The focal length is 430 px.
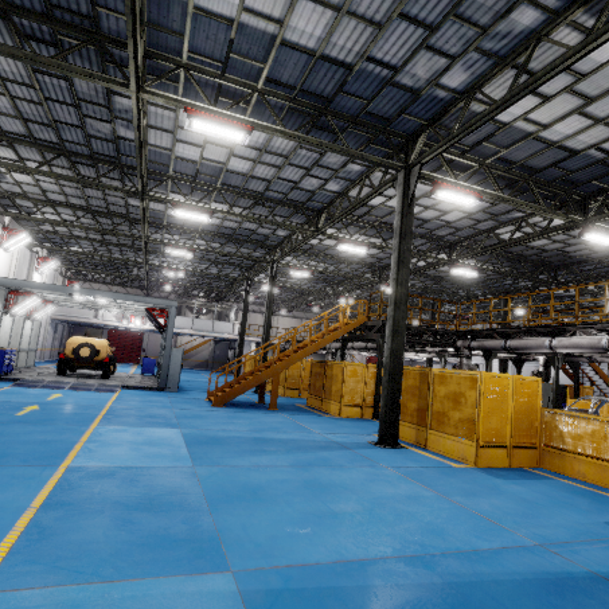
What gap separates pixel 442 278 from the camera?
31270mm

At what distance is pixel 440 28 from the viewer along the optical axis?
8.88 metres

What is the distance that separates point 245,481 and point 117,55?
10605 mm

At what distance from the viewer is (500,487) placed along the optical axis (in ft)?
27.0

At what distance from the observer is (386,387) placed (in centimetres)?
1186

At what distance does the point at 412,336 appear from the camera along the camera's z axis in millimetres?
19410

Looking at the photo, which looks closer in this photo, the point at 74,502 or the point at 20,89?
the point at 74,502

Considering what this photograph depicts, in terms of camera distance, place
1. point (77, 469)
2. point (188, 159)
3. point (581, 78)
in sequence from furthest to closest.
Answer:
point (188, 159), point (581, 78), point (77, 469)

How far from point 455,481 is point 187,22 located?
11180 mm

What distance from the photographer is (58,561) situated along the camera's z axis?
13.6ft

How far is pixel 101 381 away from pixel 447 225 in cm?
1851

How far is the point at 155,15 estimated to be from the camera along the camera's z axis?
9.60m

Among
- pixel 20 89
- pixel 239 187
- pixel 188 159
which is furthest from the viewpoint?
pixel 239 187

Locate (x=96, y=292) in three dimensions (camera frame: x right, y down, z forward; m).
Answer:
(-9.77, -0.54, 20.94)

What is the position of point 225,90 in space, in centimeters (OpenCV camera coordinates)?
(-212, -582, 1195)

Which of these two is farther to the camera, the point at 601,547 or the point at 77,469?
the point at 77,469

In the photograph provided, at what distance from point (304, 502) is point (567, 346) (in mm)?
11202

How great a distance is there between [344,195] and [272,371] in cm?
790

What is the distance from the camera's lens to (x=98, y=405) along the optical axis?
14.8m

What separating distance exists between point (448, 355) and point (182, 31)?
22026 mm

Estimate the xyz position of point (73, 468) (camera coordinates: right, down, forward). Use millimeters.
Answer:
(-3735, 2681, 7188)

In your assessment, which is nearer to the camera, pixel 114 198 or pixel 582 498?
pixel 582 498

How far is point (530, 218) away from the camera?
17808 millimetres
